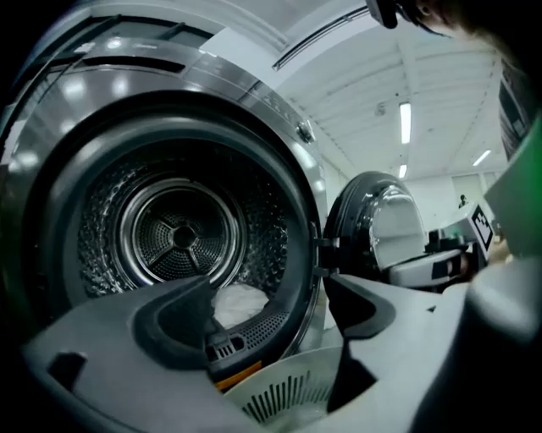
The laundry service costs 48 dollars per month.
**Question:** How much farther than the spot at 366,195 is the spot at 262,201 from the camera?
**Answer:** 23.6cm.

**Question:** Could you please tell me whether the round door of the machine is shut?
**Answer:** No, it's open.

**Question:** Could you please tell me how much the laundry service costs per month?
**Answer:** The laundry service costs 48 dollars per month.

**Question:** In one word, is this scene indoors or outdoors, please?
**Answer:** Indoors

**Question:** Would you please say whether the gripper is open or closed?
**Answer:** It's open.

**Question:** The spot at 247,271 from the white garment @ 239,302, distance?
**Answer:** 28.0cm.

